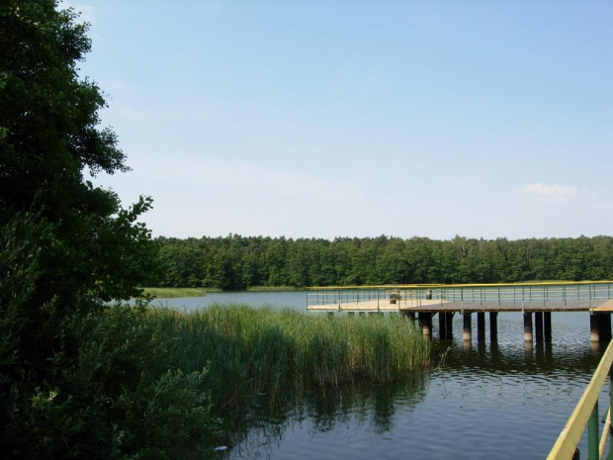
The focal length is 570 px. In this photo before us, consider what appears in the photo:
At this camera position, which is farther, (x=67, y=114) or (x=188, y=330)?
(x=188, y=330)

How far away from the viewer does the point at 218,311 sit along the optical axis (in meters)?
18.5

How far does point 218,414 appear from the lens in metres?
12.2

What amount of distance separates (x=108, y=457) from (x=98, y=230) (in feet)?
13.2

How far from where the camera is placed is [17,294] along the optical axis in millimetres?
5867

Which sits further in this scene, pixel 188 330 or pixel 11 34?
pixel 188 330

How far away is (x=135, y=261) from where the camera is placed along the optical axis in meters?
9.20

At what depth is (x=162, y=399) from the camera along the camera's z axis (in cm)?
649

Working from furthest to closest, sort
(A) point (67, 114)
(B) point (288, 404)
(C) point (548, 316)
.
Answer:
1. (C) point (548, 316)
2. (B) point (288, 404)
3. (A) point (67, 114)

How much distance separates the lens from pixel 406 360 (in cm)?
1955

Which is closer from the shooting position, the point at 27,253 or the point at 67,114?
the point at 27,253

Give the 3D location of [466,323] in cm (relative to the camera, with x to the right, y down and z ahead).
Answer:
(836, 492, 2992)

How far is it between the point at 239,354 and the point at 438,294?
108 ft

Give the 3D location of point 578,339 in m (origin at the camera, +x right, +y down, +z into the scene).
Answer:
(14.51, 5.85, 30.45)

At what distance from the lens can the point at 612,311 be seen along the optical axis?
27.2 m

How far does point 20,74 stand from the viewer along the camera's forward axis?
8047 mm

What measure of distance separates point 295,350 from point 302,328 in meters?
1.06

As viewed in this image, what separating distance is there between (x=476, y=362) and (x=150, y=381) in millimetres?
19066

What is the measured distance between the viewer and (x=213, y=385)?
1227 cm

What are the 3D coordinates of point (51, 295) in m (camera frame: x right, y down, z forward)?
(-3.12, 0.80, 7.00)

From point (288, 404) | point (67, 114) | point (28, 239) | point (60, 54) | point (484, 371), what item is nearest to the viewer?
point (28, 239)

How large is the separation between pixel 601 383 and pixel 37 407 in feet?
15.7

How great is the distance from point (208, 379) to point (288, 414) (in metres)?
2.69
